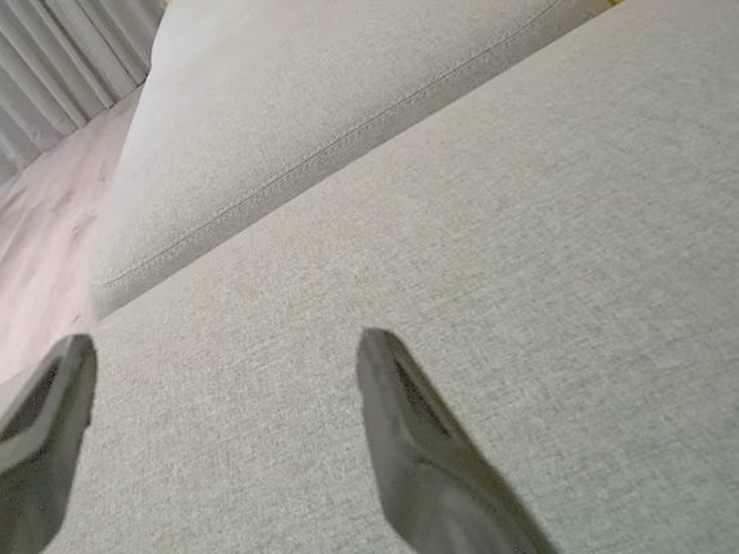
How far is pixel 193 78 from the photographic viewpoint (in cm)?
92.4

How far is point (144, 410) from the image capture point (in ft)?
0.991

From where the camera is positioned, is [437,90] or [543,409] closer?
[543,409]

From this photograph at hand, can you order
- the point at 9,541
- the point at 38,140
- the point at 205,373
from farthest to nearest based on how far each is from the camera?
the point at 38,140 → the point at 205,373 → the point at 9,541

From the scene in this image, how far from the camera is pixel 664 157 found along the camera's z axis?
282 millimetres

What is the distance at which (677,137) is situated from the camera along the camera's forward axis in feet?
0.950

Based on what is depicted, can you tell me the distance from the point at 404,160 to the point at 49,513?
34.5 centimetres

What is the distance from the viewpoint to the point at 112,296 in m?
0.616

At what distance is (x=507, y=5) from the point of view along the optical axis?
0.611 metres

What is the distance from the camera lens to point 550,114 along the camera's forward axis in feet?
1.166

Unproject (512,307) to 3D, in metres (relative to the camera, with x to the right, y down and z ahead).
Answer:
(0.050, 0.011, 0.251)

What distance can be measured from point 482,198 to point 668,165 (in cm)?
7.3

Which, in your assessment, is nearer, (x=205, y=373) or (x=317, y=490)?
(x=317, y=490)

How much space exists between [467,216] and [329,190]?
0.448 feet

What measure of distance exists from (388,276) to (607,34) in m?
0.208

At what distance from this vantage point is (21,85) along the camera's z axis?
3346mm

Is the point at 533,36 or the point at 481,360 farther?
the point at 533,36

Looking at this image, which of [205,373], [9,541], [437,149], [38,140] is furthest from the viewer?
[38,140]

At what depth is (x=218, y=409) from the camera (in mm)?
275

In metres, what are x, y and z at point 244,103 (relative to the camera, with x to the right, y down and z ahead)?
(-0.134, -0.189, 0.702)

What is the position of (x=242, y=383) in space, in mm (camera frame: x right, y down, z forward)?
(-56, 47, 284)

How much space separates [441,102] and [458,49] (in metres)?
0.048

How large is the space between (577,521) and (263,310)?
182mm
